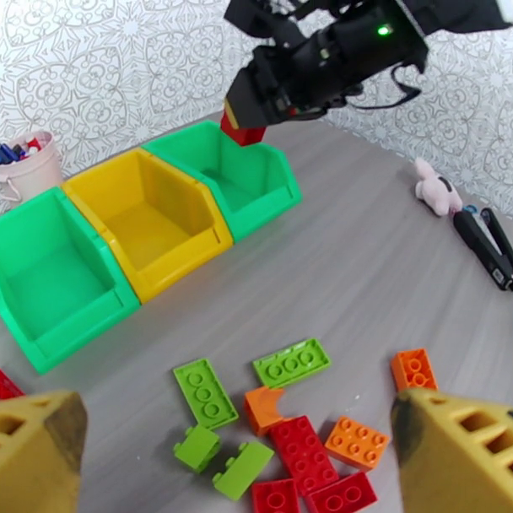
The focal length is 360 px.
Suppose the frame gets spun around a half turn. Would the orange brick at pixel (354, 444) then be to the left or right of the small green brick at pixel (199, 447)?
left
From the camera's viewpoint, on which side of the small green brick at pixel (199, 447) is the orange brick at pixel (354, 444) located: left or right?
right
